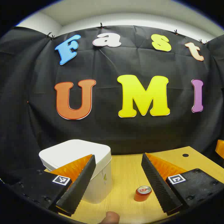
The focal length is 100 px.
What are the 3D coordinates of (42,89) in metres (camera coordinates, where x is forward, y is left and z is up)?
(0.624, 0.545, 0.202)

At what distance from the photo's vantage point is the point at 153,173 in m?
0.084

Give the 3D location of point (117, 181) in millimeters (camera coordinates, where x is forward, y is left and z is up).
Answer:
(388, -18, -396)

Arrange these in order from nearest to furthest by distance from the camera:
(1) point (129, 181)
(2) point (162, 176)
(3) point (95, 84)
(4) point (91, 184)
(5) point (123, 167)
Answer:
(2) point (162, 176), (4) point (91, 184), (1) point (129, 181), (5) point (123, 167), (3) point (95, 84)

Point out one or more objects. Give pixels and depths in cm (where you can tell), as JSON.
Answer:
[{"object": "pale wooden bench", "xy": [127, 174], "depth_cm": 44.1}, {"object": "small red-orange pop can", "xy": [143, 193]}]

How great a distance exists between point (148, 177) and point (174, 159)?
615mm

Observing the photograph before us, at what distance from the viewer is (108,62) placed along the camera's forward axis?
0.589 meters

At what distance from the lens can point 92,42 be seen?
0.591 m

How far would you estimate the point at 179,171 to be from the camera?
70mm

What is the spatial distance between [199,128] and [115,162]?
687 millimetres

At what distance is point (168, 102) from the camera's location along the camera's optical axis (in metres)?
0.549

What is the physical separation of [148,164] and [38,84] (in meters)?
0.907

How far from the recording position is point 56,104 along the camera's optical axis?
613 mm

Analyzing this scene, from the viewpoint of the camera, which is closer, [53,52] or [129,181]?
[129,181]

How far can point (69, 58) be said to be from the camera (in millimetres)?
618

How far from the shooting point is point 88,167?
10.7 centimetres

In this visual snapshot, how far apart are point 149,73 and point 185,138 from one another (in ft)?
1.927
